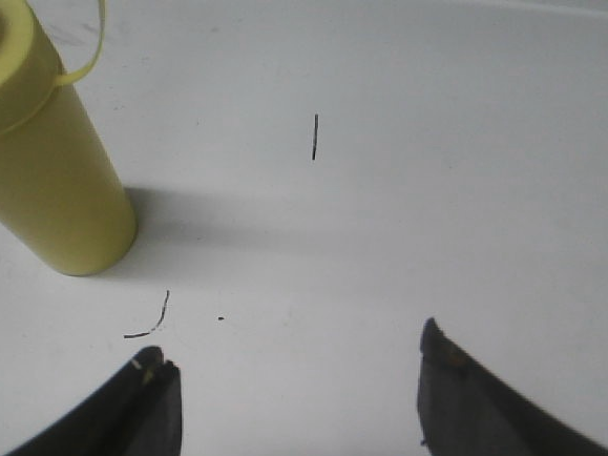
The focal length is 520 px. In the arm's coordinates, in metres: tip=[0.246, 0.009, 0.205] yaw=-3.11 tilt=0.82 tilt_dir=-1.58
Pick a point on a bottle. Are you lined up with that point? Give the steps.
Bottle: at (32, 160)
Spot straight below the gripper: (287, 450)
Error right in the picture: about -0.103 m
Error up in the picture: about 0.099 m
Picture right, in the arm's axes = (cos(yaw), sin(yaw)) = (cos(-3.11), sin(-3.11)) = (-1.000, -0.032)
Picture up, in the arm's axes = (-sin(yaw), cos(yaw)) = (0.032, -1.000)
Move = error right * picture right + error up * picture up = -0.103 * (-1.000, -0.032) + 0.099 * (0.032, -1.000) = (0.106, -0.096) m
Target = tip + move = (0.246, 0.009) + (0.106, -0.096) = (0.352, -0.087) m
Length of the move = sqrt(0.106^2 + (-0.096)^2) = 0.143 m
Lined up (within 0.02 m)? 0.143 >= 0.02, so no
